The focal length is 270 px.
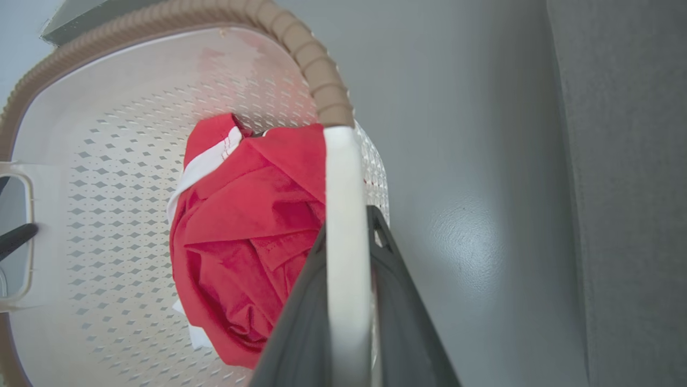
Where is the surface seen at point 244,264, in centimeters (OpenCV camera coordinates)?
(-6.4, 4.7, 17.0)

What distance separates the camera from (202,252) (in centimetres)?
17.5

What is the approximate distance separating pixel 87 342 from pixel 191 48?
0.25 metres

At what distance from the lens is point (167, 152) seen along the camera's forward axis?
0.24 metres

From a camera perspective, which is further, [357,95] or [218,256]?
[357,95]

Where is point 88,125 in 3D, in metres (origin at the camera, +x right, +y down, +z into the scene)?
(-0.194, -0.051, 0.191)

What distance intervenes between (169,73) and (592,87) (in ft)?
0.91

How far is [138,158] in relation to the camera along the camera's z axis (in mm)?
227

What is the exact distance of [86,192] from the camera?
0.21 meters

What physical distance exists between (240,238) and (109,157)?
0.15m

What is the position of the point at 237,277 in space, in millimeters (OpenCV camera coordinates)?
(-67, 54, 168)

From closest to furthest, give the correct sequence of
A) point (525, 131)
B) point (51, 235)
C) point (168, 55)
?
point (168, 55) < point (51, 235) < point (525, 131)

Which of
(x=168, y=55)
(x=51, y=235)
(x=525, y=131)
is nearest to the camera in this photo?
(x=168, y=55)

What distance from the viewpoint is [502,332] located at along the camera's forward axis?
0.28 meters

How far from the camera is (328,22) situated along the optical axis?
395 mm

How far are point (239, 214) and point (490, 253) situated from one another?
27.1cm

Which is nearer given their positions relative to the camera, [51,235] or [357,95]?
[51,235]

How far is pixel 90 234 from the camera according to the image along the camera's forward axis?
0.22 m

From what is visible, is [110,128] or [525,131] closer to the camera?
[110,128]

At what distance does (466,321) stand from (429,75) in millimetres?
284

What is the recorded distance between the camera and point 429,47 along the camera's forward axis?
0.956ft

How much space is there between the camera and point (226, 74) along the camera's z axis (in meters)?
0.16

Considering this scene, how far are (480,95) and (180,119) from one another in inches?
12.59
